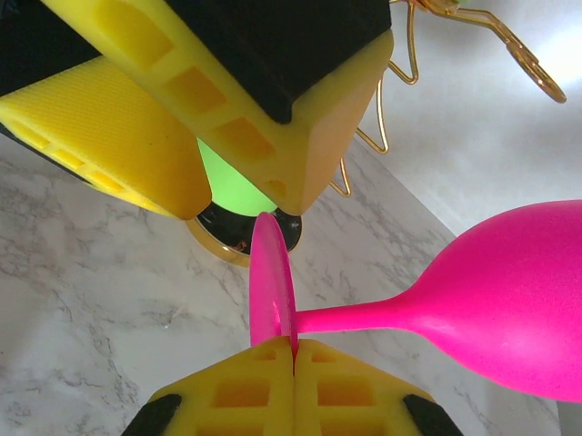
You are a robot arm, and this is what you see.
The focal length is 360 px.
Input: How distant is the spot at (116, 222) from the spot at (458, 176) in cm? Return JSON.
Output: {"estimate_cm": 59}
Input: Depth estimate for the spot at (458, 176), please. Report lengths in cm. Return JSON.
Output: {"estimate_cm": 67}
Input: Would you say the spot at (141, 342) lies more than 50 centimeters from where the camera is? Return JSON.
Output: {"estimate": false}
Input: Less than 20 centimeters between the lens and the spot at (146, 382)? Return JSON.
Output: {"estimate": false}
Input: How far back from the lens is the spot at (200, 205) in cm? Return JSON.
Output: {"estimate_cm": 13}
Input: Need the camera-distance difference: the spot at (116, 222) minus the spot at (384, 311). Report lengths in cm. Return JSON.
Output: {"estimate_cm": 22}
